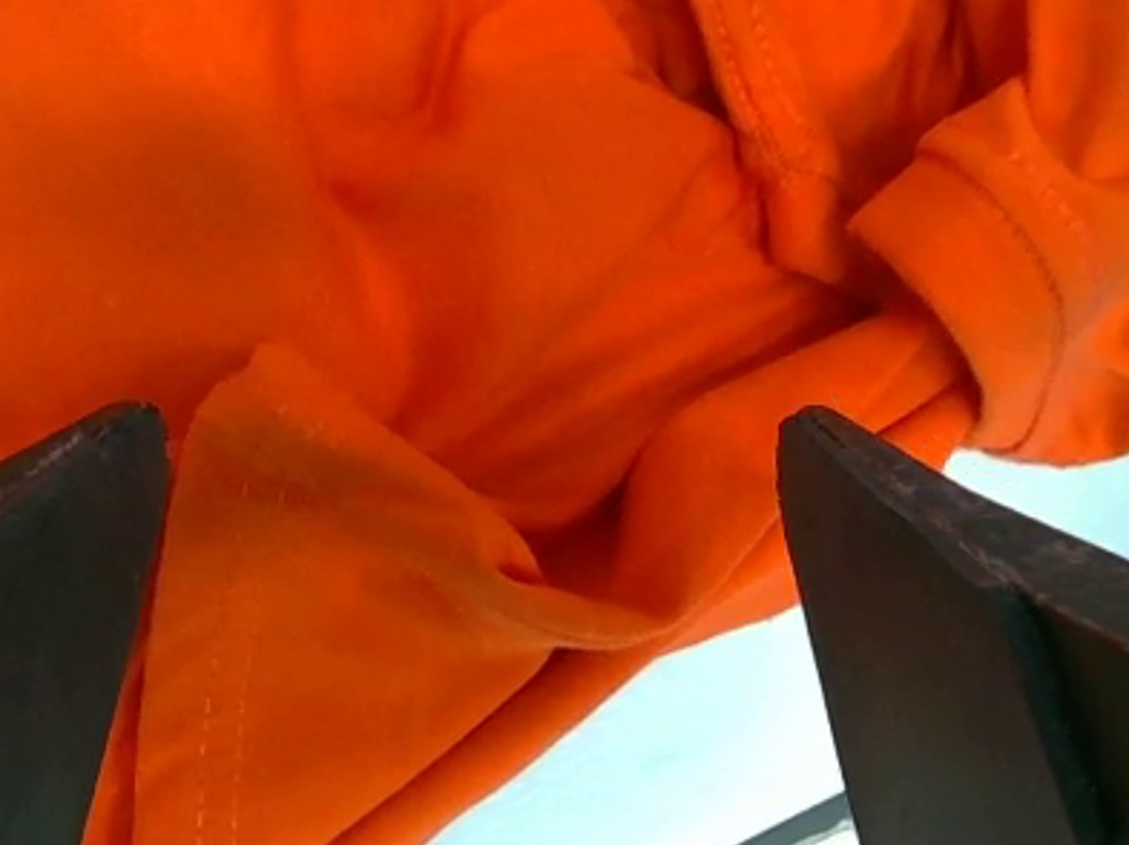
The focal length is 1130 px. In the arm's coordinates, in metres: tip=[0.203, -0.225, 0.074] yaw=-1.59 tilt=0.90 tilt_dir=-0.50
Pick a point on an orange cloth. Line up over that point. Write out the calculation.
Orange cloth: at (492, 50)
Spot straight below the gripper: (327, 364)
Offset right in the image ≈ 0.031 m
Offset up in the image ≈ 0.055 m
Image right, in the arm's axes = (cos(yaw), sin(yaw)) = (cos(-1.59), sin(-1.59)) = (-0.019, -1.000)
Image up, in the arm's axes = (-sin(yaw), cos(yaw)) = (1.000, -0.019)
Move = offset right × image right + offset up × image up = 0.031 × (-0.019, -1.000) + 0.055 × (1.000, -0.019) = (0.054, -0.032) m
Target = tip + move = (0.203, -0.225) + (0.054, -0.032) = (0.257, -0.257) m
Distance to move = √(0.054² + (-0.032)²) = 0.063 m
Already lined up (within 0.02 m)? 0.063 ≥ 0.02, so no
